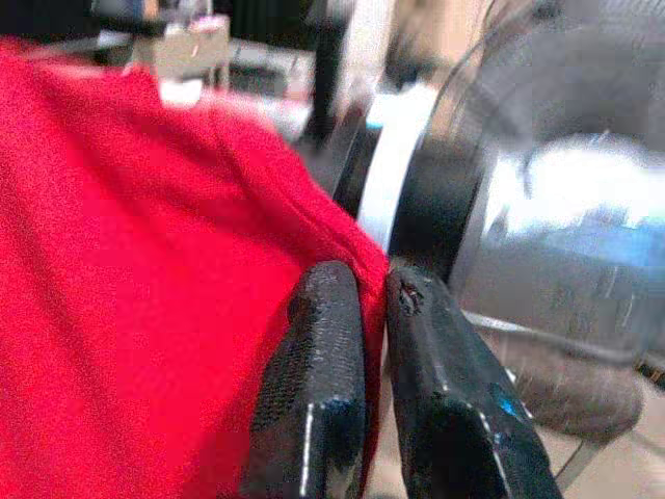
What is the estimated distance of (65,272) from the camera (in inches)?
4.11

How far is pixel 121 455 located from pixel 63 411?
17 millimetres

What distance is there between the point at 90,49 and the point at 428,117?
3.308 ft

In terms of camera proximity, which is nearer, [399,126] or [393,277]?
[393,277]

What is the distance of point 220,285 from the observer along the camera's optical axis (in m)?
0.109

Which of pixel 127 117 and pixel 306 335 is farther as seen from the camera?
pixel 127 117

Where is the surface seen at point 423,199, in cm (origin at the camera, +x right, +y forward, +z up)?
(2.4, 11.1, 1.3)

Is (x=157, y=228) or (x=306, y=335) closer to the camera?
(x=306, y=335)

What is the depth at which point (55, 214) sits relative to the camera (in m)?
0.109

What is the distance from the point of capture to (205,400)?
0.325 ft

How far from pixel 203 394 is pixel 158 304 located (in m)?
0.026

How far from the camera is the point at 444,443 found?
0.192 ft

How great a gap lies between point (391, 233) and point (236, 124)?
1.95 inches

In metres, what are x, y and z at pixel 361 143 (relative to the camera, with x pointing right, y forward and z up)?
(0.008, 0.115, 0.029)

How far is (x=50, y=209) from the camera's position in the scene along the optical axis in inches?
4.28

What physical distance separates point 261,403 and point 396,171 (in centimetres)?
6.8

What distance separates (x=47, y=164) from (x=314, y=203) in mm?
74

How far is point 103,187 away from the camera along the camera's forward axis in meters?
0.115

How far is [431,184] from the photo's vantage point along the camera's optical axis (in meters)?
0.112

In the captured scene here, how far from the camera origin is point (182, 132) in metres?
0.110

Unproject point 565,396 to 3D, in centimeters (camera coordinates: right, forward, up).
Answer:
(39.3, 70.2, -24.8)
